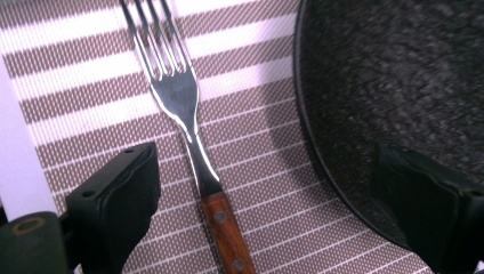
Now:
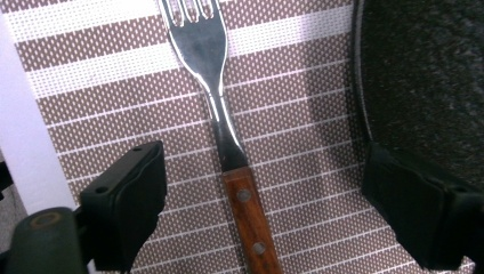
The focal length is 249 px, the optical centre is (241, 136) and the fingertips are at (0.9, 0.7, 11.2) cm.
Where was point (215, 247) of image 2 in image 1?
[199, 269]
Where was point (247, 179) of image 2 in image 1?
[222, 202]
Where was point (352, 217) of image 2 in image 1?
[320, 230]
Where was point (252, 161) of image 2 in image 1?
[227, 187]
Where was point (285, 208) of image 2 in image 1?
[260, 227]
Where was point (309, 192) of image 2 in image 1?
[280, 210]
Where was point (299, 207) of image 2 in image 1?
[272, 225]
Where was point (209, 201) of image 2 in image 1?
[191, 226]
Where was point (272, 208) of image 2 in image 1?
[248, 228]
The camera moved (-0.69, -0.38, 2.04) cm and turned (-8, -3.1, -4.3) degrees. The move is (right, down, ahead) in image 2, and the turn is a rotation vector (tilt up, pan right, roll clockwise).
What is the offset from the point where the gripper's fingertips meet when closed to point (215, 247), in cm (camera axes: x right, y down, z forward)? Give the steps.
Match in image 1: (199, 269)
Lens distortion: small
With the camera's turn undone = (199, 269) rotated by (8, 3.1, 4.3) degrees = (207, 224)
Shift in y = 224 − 247 = -23 px
Pixels from centre = 224 − 136 = 88 px
Depth = (focal length × move down − pixels from centre × move ahead) ÷ shift = (249 × (-0.38) − 88 × 2.04) ÷ (-23) = (-94.62 − 179.52) ÷ (-23) = -274.14 ÷ (-23) = 11.9 cm
Right of the camera = (x − centre x) × depth ÷ focal length = (215 − 241) × 11.9 ÷ 249 = -1.2 cm
Down from the camera = (y − centre y) × depth ÷ focal length = (247 − 136) × 11.9 ÷ 249 = 5.3 cm
From the fingertips = (right, down, depth) − fingertips = (-1.2, 5.3, 11.9) − (0.9, 0.7, 11.2) = (-2.1, 4.6, 0.7) cm
Between the fingers? no
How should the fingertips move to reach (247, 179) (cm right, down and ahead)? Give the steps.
Match in image 1: (222, 202)
Lens distortion: small
With the camera's turn undone = (222, 202) rotated by (8, 3.1, 4.3) degrees = (232, 165)
Shift in x = 232 − 247 = -15 px
Pixels from centre = 232 − 241 = -9 px
Depth = (focal length × move right − pixels from centre × move ahead) ÷ shift = (249 × (-0.69) − (-9) × 2.04) ÷ (-15) = (-171.81 − (-18.36)) ÷ (-15) = -153.45 ÷ (-15) = 10.2 cm
Right of the camera = (x − centre x) × depth ÷ focal length = (247 − 241) × 10.2 ÷ 249 = 0.2 cm
Down from the camera = (y − centre y) × depth ÷ focal length = (179 − 136) × 10.2 ÷ 249 = 1.8 cm
From the fingertips = (right, down, depth) − fingertips = (0.2, 1.8, 10.2) − (0.9, 0.7, 11.2) = (-0.7, 1.1, -1.0) cm
Between the fingers? yes
